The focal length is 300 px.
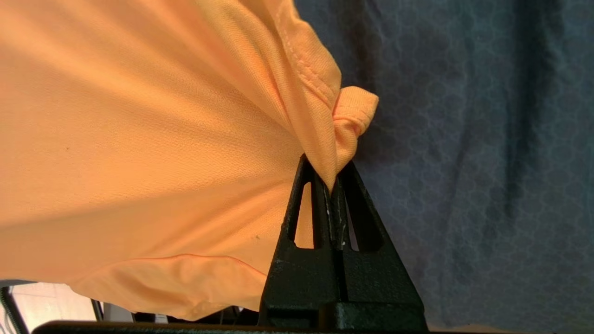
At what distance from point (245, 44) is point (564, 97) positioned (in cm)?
11.5

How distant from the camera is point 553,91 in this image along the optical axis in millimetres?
106

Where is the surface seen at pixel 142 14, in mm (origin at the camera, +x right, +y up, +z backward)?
(-65, 64, -124)

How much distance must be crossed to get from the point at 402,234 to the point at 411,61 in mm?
83

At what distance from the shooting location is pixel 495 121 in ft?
0.416

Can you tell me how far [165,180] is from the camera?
0.484 ft

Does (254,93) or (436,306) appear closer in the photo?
(254,93)

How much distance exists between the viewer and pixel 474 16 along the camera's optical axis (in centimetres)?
11.7

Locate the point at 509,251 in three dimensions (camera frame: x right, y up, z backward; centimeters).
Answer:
(9.7, -3.9, -13.7)

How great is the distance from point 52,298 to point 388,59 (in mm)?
1325

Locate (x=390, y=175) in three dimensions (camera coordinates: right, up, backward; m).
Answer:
(0.043, -0.004, -0.142)

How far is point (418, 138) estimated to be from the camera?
0.133 m

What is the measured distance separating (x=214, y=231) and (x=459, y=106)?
0.129 metres

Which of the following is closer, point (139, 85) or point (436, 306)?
point (139, 85)

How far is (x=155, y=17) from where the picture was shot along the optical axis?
122mm

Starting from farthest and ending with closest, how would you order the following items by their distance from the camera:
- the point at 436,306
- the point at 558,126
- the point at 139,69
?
the point at 436,306
the point at 139,69
the point at 558,126

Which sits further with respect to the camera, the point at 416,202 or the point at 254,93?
the point at 416,202

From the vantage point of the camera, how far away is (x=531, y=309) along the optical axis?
155 millimetres

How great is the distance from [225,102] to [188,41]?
0.028 metres

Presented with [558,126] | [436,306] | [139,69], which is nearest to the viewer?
[558,126]

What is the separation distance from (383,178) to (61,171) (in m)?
0.172

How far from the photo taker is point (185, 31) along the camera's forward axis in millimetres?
119

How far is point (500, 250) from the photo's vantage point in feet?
0.455
